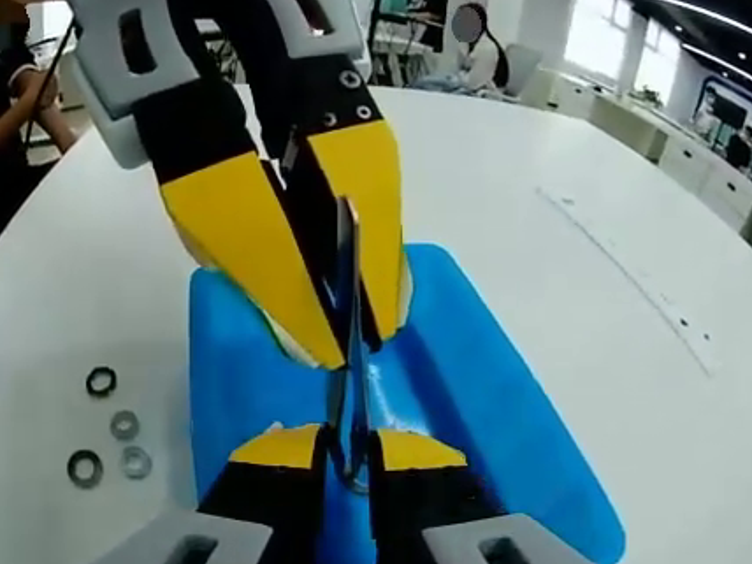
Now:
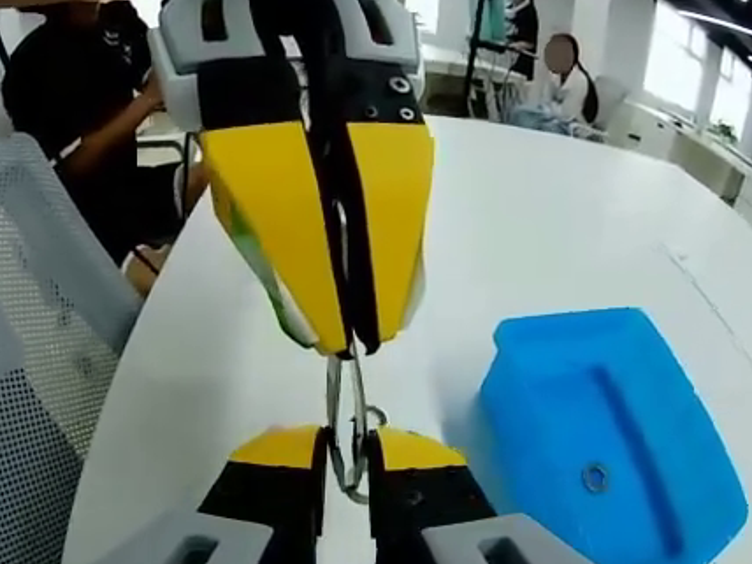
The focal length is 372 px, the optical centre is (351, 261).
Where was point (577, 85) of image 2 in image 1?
[485, 53]
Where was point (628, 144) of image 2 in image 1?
[548, 111]
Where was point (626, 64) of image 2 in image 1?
[544, 34]
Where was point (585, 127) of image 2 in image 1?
[496, 94]
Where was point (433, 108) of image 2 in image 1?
hidden
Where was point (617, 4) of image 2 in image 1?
out of view
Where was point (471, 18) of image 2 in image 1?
out of view
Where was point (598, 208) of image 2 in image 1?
[461, 157]
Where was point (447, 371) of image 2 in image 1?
hidden
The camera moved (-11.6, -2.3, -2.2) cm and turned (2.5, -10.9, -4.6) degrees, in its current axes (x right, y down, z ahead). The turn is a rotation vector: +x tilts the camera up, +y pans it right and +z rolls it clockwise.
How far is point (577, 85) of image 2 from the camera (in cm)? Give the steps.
In image 1: (485, 53)
Lens distortion: too large to triangulate
Estimated depth ~ 175.4 cm
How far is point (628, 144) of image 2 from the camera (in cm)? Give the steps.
In image 1: (548, 111)
Lens distortion: too large to triangulate
Estimated depth ~ 302.7 cm
